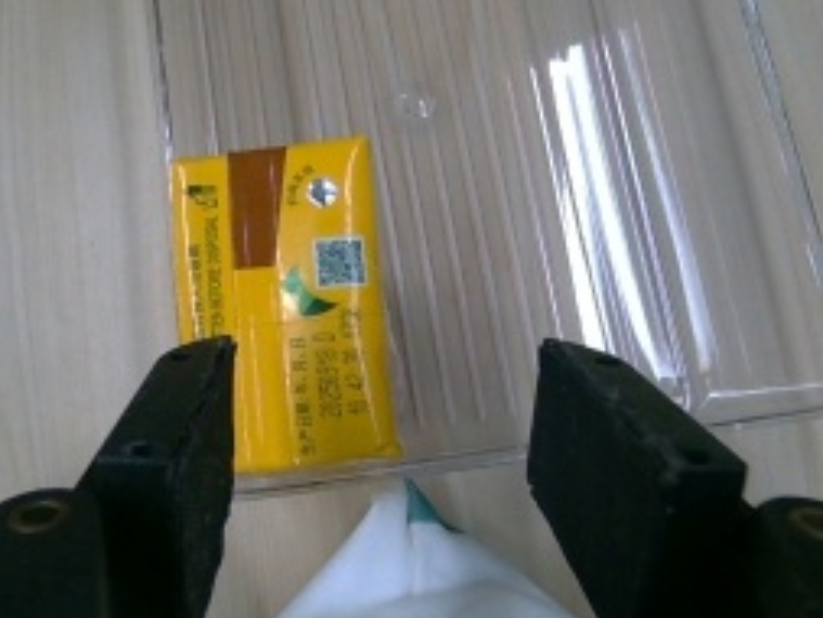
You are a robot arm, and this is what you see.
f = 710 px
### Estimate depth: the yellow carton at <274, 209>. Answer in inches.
Looks like 5.4 in.

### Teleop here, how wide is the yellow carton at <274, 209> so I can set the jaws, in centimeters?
3.9 cm, roughly.

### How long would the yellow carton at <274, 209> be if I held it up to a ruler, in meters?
I make the yellow carton at <274, 209> about 0.062 m.

